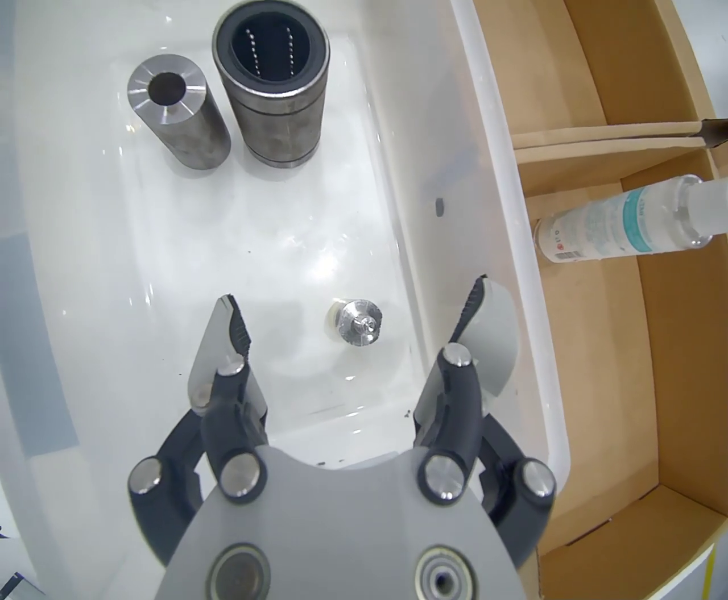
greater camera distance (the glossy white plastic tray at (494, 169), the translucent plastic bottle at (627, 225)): the translucent plastic bottle
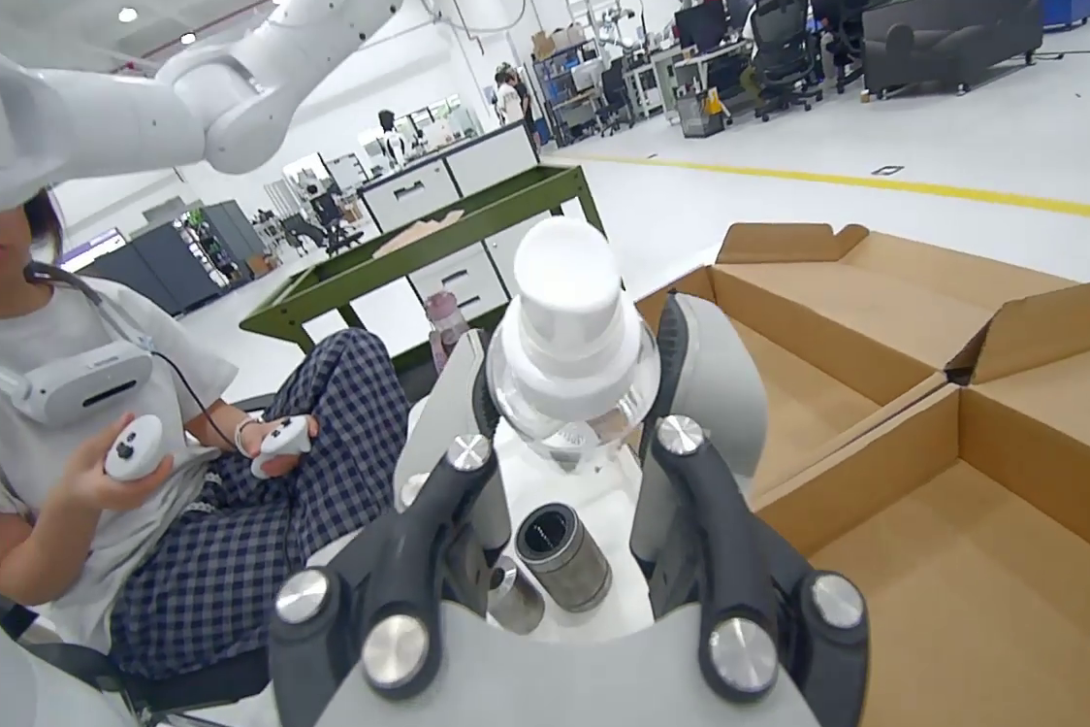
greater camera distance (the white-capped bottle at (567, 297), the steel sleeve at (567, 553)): the steel sleeve
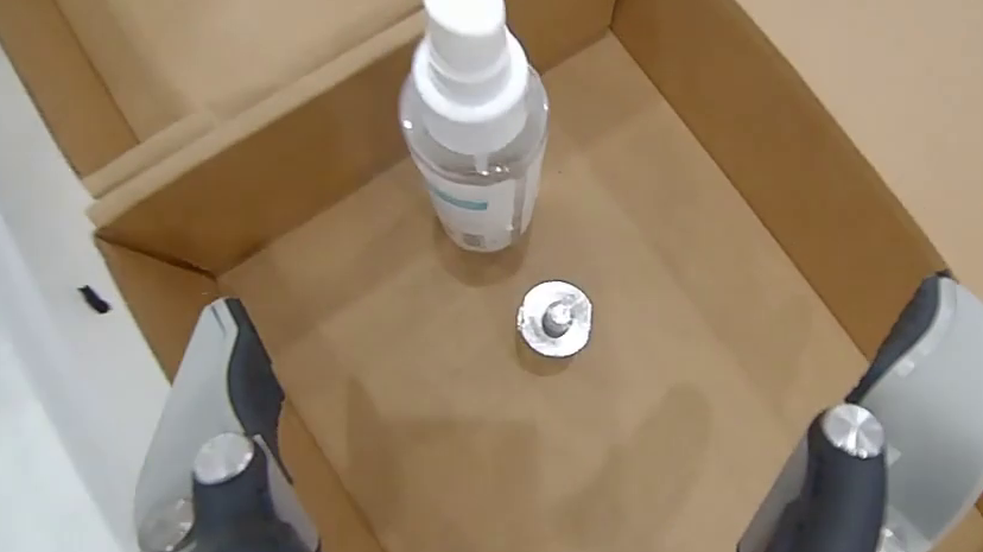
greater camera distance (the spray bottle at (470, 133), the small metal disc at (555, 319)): the small metal disc
